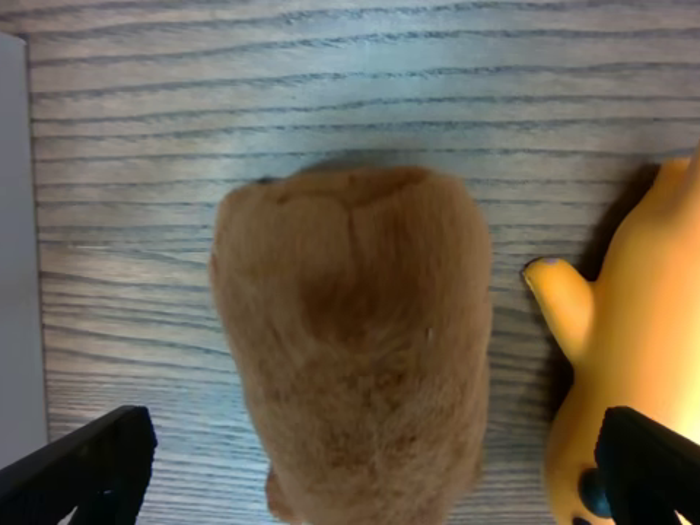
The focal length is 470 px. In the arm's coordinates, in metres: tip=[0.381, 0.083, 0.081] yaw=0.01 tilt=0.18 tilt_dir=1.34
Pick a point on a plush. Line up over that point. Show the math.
Plush: at (350, 336)
Spot straight below the gripper: (365, 418)
Offset right in the image ~ -0.003 m
Offset up in the image ~ 0.017 m
Image right, in the arm's axes = (cos(yaw), sin(yaw)) = (cos(0.01), sin(0.01)) = (1.000, 0.010)
Image up, in the arm's axes = (-sin(yaw), cos(yaw)) = (-0.010, 1.000)
Move = offset right * image right + offset up * image up = -0.003 * (1.000, 0.010) + 0.017 * (-0.010, 1.000) = (-0.003, 0.017) m
Goal = tip + move = (0.381, 0.083) + (-0.003, 0.017) = (0.378, 0.100) m
Distance to move = sqrt((-0.003)**2 + 0.017**2) = 0.017 m
Lined up before the move (within 0.02 m)? 0.017 < 0.02, so yes
